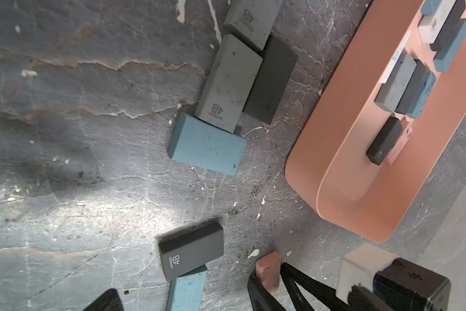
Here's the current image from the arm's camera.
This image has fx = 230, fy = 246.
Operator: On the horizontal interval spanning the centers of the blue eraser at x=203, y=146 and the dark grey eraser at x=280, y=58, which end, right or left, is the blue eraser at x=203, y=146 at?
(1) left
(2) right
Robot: 1
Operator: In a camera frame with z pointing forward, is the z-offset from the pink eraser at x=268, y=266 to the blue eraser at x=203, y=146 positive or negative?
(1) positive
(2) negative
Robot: 2
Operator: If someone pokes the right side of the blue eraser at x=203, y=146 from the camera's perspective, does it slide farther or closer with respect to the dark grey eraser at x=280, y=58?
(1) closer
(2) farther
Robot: 2
